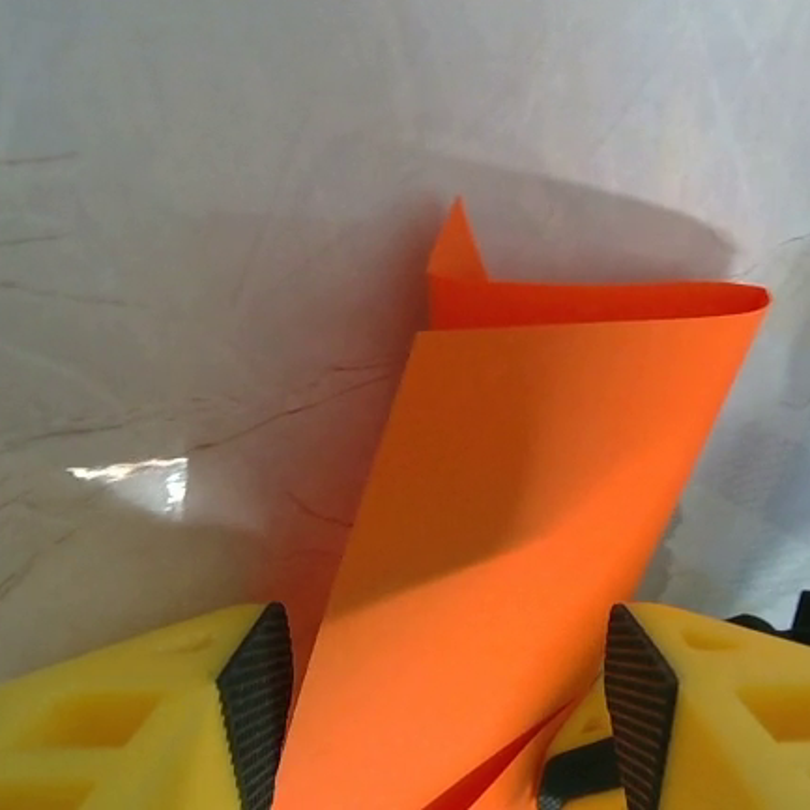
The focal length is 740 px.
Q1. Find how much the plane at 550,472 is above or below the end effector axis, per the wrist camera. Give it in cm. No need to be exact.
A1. 1 centimeter up.

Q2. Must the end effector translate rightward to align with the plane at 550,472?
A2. yes

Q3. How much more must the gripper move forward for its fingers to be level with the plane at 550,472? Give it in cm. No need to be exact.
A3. Around 2 centimeters to go.

